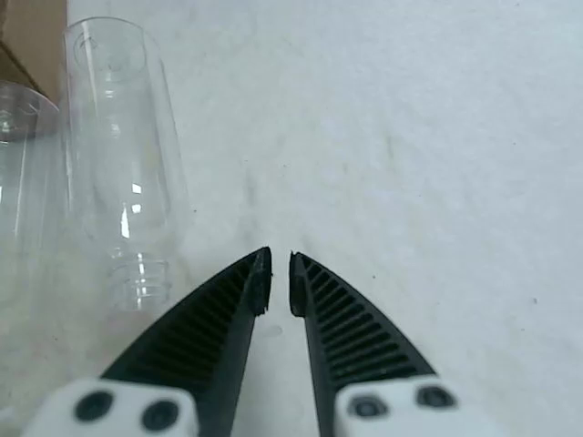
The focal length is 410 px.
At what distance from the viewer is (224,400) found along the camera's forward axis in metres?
0.091

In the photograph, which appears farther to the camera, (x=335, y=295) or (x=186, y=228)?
(x=186, y=228)

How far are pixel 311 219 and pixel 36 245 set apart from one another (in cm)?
12.0

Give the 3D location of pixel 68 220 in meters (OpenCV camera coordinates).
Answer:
(-0.103, 0.001, 0.183)

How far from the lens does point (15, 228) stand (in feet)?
0.591

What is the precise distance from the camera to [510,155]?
0.210 metres

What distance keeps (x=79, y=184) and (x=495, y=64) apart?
23.2 centimetres

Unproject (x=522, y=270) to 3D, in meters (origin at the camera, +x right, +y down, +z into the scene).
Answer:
(0.098, 0.023, 0.183)

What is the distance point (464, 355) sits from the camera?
6.52 inches

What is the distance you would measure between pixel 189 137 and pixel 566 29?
0.787ft

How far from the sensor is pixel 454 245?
18.8cm

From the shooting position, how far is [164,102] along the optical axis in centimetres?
21.8

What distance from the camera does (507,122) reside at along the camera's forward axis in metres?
0.220

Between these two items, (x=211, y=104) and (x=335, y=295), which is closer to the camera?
(x=335, y=295)

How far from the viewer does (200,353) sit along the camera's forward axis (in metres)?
0.091

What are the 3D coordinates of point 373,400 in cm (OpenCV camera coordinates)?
(1.5, 3.6, 8.2)

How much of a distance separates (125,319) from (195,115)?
0.107 metres

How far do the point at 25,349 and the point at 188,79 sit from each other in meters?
0.150

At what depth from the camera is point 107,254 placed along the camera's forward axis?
0.177 meters

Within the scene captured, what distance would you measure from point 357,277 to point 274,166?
2.68 inches

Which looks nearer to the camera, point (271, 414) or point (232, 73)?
point (271, 414)
